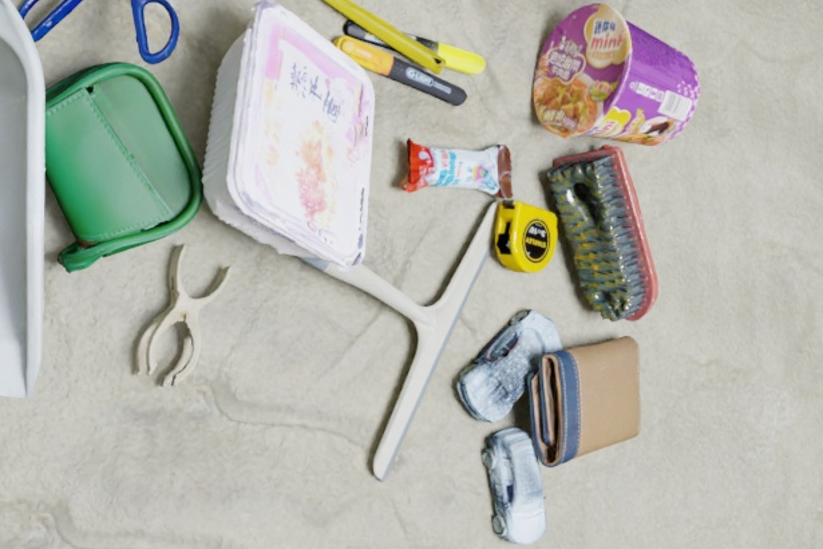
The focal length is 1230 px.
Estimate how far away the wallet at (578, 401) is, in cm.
98.9
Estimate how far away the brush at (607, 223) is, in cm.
101.8
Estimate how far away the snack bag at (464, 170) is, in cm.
98.7
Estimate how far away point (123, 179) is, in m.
0.833
